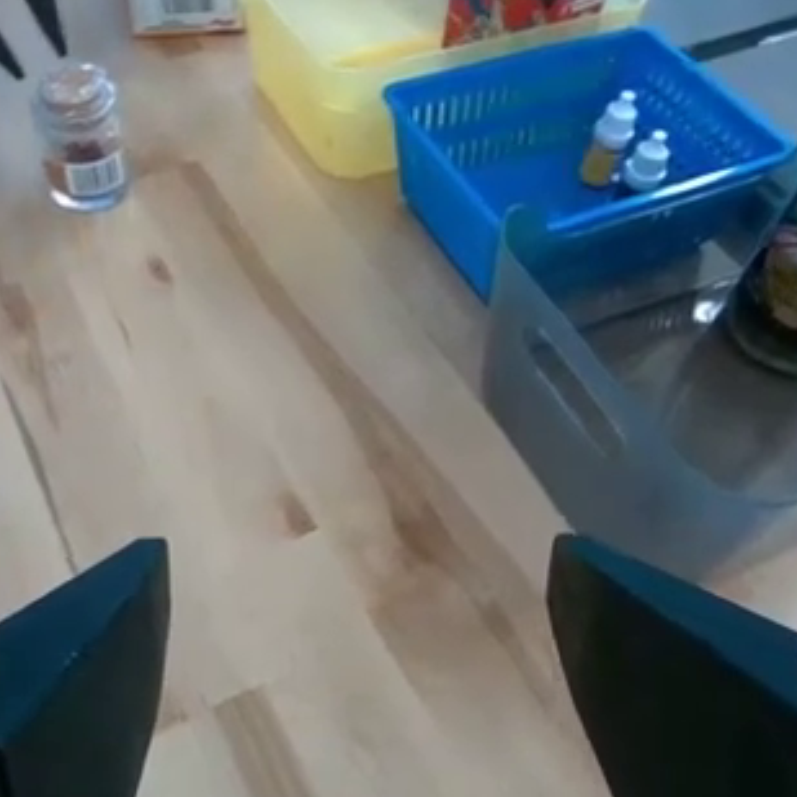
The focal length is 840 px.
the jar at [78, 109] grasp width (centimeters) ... 3.4
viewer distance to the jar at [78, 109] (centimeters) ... 37.8
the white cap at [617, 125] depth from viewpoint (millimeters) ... 399
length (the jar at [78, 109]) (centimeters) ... 6.6
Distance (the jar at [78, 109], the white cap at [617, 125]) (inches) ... 10.0
